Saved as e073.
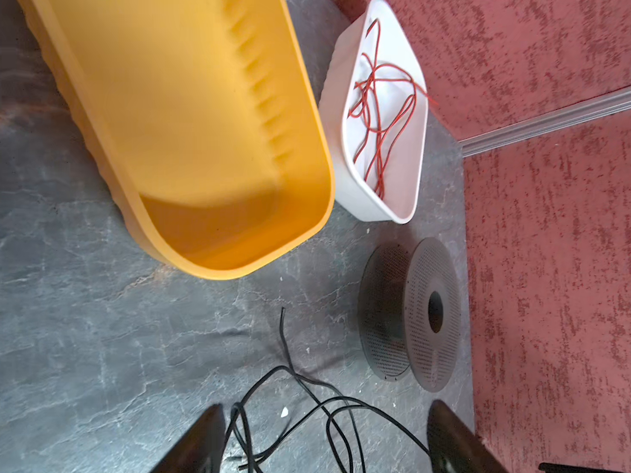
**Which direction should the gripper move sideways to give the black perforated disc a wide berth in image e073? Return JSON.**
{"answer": "left"}

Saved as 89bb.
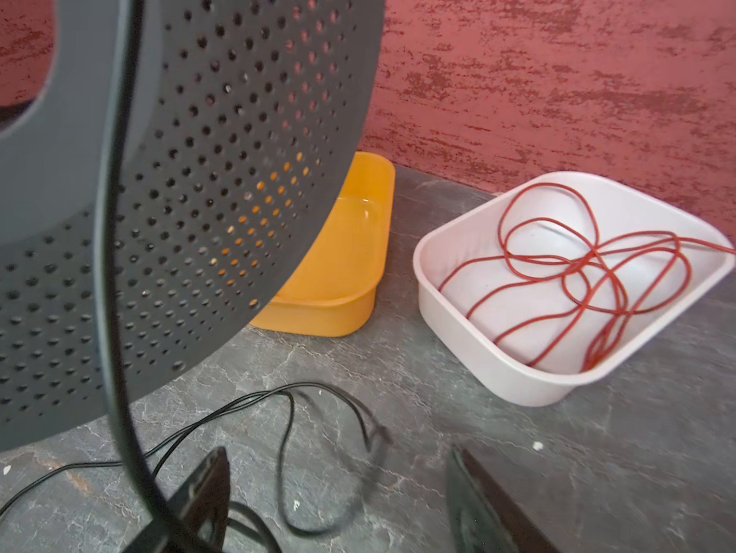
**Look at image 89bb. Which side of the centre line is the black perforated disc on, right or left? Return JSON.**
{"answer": "left"}

